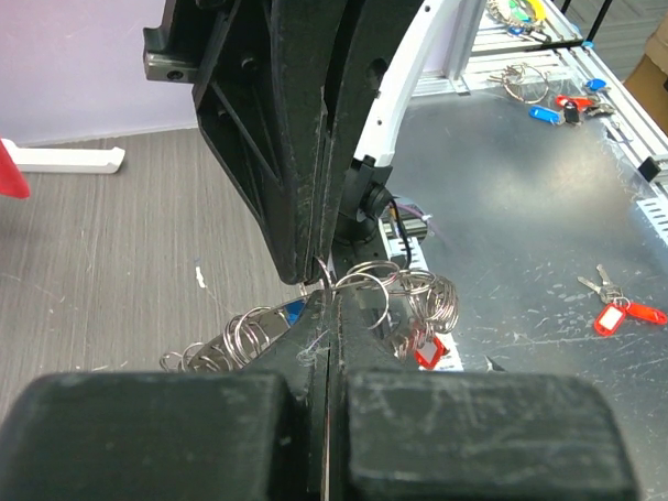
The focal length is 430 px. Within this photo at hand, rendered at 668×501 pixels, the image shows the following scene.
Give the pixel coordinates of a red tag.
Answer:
[426, 354]

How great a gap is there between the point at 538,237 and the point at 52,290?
0.64 meters

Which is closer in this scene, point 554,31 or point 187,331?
point 187,331

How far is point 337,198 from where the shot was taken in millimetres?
153

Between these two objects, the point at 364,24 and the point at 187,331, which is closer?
the point at 364,24

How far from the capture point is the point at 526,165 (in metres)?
0.66

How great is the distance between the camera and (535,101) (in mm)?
733

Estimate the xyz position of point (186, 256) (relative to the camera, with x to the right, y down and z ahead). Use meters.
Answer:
(-0.192, 0.007, 0.561)

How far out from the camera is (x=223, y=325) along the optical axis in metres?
0.51

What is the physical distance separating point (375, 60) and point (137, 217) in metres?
0.54

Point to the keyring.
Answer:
[414, 300]

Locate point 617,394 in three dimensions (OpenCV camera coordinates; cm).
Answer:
(31.4, 16.0, 47.2)

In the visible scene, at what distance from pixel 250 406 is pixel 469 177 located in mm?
653

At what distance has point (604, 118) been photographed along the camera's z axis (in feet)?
2.35

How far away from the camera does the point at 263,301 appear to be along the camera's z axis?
529mm

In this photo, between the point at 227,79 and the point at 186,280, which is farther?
the point at 186,280

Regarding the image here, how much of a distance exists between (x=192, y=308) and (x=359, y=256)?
217 millimetres

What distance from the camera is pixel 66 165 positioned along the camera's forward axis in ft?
2.05

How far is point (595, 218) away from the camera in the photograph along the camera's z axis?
603mm
